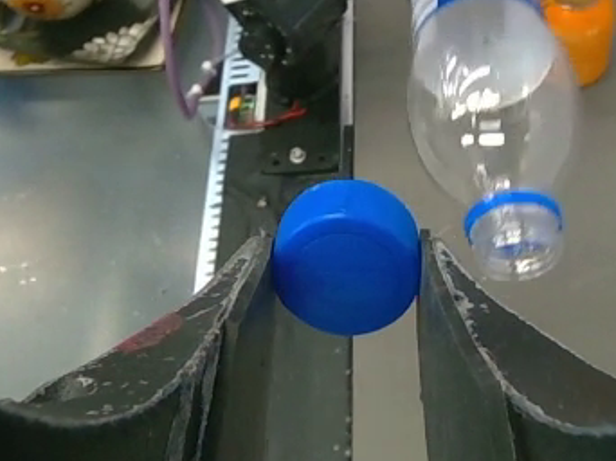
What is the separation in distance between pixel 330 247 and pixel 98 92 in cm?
63.3

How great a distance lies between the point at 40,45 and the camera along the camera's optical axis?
71.6 centimetres

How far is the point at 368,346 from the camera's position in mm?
541

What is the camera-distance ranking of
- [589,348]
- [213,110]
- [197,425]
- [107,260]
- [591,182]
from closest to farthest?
1. [197,425]
2. [589,348]
3. [591,182]
4. [107,260]
5. [213,110]

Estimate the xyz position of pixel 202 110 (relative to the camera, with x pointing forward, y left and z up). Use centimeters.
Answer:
(67.4, 9.9, 11.5)

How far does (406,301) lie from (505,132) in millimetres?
97

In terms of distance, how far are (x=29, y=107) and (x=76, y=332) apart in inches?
10.16

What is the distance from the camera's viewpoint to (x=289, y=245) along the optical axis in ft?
0.442

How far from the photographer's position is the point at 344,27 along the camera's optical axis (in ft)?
2.234

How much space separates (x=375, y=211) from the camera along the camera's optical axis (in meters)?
0.133

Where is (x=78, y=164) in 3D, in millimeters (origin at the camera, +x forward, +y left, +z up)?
(677, 214, 63)

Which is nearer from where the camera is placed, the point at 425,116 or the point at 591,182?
the point at 425,116

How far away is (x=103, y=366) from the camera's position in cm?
8.7

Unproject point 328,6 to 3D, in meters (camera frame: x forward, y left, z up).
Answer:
(0.533, -0.016, 0.174)

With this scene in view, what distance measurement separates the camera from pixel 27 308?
62.0 centimetres

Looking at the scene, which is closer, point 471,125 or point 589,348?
point 471,125

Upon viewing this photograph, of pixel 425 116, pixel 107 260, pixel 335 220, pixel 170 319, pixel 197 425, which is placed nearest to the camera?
pixel 197 425

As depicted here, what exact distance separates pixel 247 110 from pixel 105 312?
216 millimetres

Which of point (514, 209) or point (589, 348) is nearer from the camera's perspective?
point (514, 209)

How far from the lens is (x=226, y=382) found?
0.088 m

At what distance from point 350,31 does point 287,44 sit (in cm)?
16.2

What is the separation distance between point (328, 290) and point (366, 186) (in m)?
0.022

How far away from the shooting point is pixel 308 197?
139 millimetres
